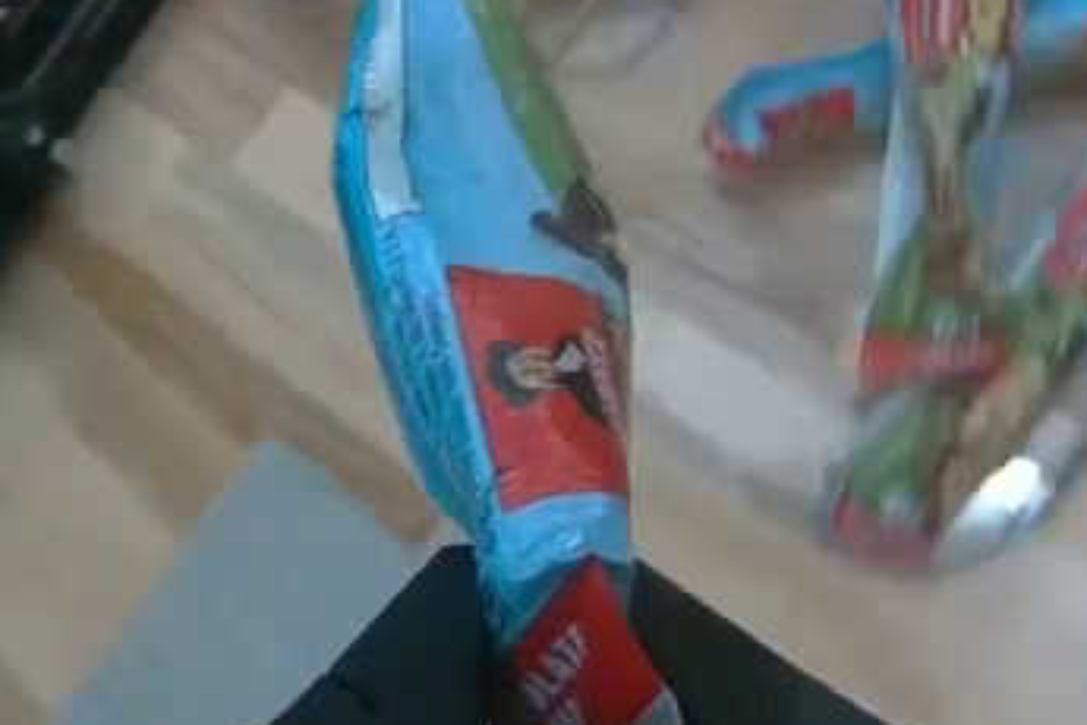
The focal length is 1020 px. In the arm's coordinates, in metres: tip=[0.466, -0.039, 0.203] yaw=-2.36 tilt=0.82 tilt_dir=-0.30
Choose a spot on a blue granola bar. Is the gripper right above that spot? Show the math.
Blue granola bar: at (471, 313)
Where the gripper would land: (526, 578)
Error right in the picture ~ 0.006 m, ignoring height (the point only appears left of the landing spot because of the viewpoint)
Error up in the picture ~ 0.020 m
Picture right, in the arm's axes = (cos(yaw), sin(yaw)) = (cos(-2.36), sin(-2.36)) = (-0.710, -0.704)
Picture up, in the arm's axes = (-sin(yaw), cos(yaw)) = (0.704, -0.710)
Move = error right * picture right + error up * picture up = 0.006 * (-0.710, -0.704) + 0.020 * (0.704, -0.710) = (0.010, -0.018) m
New position = tip + move = (0.466, -0.039) + (0.010, -0.018) = (0.476, -0.057) m
Length of the move = sqrt(0.010**2 + (-0.018)**2) = 0.021 m
Lined up (within 0.02 m)? 0.021 >= 0.02, so no
